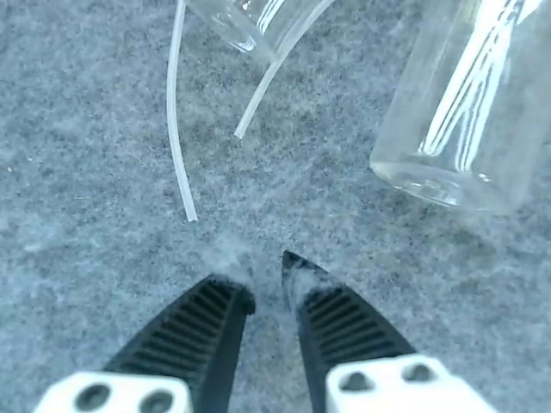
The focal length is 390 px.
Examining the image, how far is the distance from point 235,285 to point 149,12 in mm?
112

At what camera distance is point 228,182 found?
142mm

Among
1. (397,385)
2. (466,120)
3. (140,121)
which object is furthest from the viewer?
(140,121)

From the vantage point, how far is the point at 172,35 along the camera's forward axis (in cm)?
15.0

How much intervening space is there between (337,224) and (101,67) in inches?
4.33

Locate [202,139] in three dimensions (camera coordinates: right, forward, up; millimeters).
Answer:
(-27, 145, 25)

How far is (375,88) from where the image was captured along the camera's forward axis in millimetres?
138

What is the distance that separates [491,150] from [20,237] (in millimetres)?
171

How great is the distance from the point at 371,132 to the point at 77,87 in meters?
0.115

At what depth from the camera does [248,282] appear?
0.397 ft

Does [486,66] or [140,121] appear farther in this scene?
[140,121]

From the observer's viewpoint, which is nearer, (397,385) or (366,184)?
(397,385)

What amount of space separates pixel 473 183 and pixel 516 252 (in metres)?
0.028

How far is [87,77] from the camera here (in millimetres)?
153

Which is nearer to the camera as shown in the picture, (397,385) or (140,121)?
(397,385)

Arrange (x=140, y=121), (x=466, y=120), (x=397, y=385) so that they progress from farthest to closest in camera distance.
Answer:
1. (x=140, y=121)
2. (x=466, y=120)
3. (x=397, y=385)

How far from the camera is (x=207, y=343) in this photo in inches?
3.65

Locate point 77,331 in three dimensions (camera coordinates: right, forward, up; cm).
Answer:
(-7.3, 14.3, -4.6)

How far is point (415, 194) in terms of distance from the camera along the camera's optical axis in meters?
0.134

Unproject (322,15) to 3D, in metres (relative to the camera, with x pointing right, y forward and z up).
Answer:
(0.017, 0.143, 0.070)

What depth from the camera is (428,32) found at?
13.7 cm

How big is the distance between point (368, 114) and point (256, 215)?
0.175 ft

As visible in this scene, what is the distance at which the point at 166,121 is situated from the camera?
14.7 centimetres
